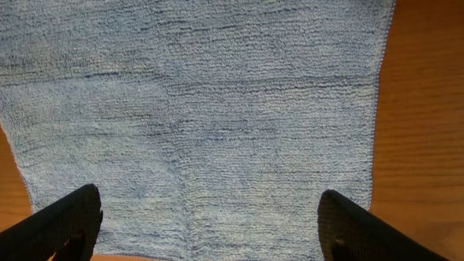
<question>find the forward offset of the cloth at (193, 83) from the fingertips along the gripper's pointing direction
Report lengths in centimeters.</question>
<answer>about 12.1 centimetres</answer>
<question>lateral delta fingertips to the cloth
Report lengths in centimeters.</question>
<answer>left by 1.2 centimetres</answer>
